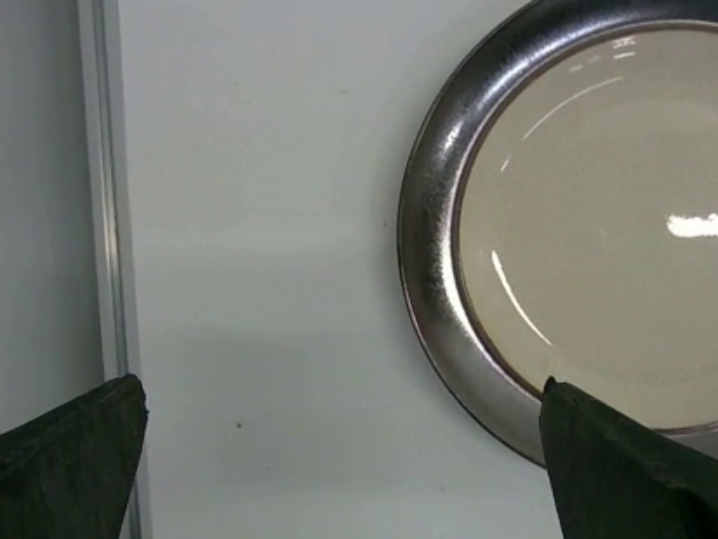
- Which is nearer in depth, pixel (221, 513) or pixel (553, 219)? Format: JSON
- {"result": "pixel (553, 219)"}
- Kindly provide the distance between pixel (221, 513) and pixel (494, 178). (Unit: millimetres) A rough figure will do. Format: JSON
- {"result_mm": 233}
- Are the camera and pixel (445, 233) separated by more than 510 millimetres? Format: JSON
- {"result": false}
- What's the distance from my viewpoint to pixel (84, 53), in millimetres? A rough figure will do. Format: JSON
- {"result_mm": 392}
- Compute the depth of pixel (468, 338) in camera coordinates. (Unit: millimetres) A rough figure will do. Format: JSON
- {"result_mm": 321}
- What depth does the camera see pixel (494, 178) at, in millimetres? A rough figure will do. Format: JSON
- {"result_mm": 326}
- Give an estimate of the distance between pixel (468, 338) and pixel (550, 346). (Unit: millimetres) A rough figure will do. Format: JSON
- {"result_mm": 39}
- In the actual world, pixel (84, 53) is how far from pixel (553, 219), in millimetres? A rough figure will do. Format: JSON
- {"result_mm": 275}
